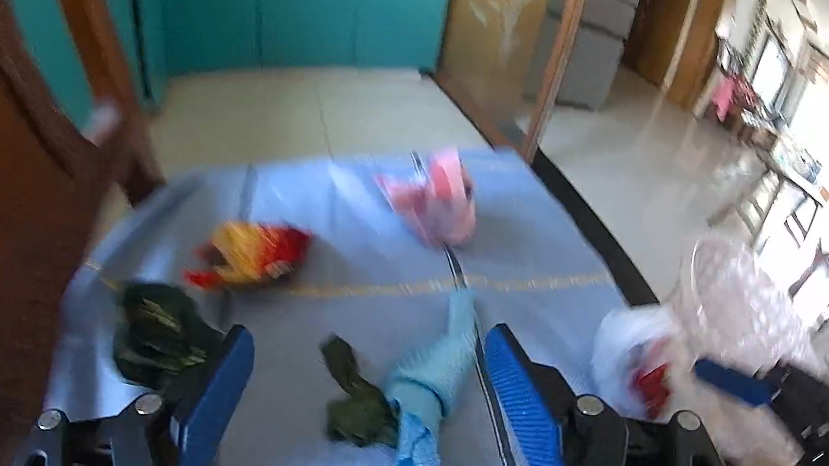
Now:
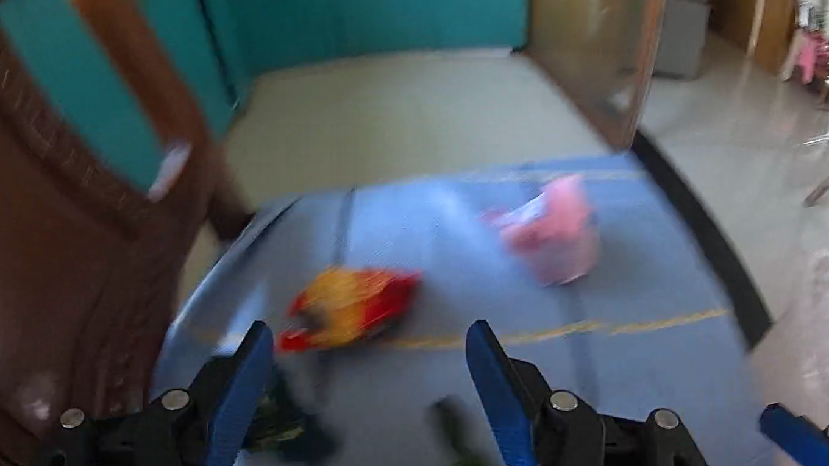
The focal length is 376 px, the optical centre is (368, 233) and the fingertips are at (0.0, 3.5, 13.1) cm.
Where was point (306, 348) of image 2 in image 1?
[209, 284]
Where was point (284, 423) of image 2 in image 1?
[189, 349]
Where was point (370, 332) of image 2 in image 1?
[268, 276]
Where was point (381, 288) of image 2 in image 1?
[279, 241]
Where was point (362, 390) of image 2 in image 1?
[259, 324]
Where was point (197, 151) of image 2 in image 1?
[126, 113]
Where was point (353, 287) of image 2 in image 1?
[254, 236]
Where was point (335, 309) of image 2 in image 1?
[237, 252]
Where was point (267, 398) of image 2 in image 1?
[174, 324]
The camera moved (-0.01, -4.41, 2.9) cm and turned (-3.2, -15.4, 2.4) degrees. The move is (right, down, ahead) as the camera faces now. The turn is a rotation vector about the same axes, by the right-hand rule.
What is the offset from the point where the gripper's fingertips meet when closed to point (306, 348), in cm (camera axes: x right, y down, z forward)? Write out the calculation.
In image 1: (209, 284)
Lens distortion: small
With the camera's turn undone = (209, 284) rotated by (3.2, 15.4, -2.4) degrees = (321, 264)
Parallax in y = 264 - 348 = -84 px
Pixels from centre = 264 - 233 = 31 px
Depth = (focal length * move down - pixels from centre * move ahead) / parallax = (376 * (-4.41) - 31 * 2.9) / (-84) = (-1658.16 - 89.9) / (-84) = -1748.06 / (-84) = 20.8 cm
Right of the camera: about -3.6 cm
Down from the camera: about 6.6 cm
From the fingertips = (right, down, depth) - fingertips = (-3.6, 6.6, 20.8) - (0.0, 3.5, 13.1) = (-3.6, 3.1, 7.7) cm
Between the fingers? no
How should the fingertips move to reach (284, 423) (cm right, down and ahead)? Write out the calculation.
In image 1: (189, 349)
Lens distortion: too large to triangulate
Depth: about 17.4 cm
Right of the camera: about -4.4 cm
Down from the camera: about 9.9 cm
From the fingertips = (right, down, depth) - fingertips = (-4.4, 9.9, 17.4) - (0.0, 3.5, 13.1) = (-4.4, 6.4, 4.3) cm
Between the fingers? no
